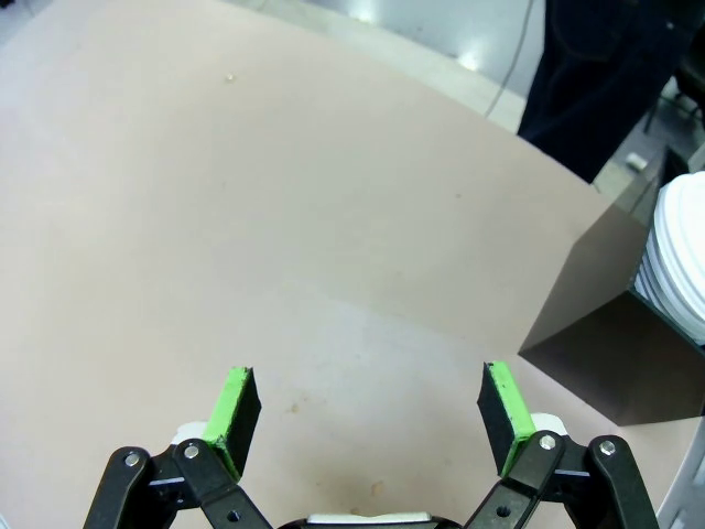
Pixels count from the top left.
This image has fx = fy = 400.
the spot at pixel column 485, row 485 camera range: 24 cm.
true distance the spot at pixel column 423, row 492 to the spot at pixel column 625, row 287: 18 cm.
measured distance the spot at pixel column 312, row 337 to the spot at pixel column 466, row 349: 11 cm.
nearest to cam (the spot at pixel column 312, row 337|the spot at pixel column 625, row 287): The spot at pixel column 625, row 287.
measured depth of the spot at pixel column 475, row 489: 24 cm.
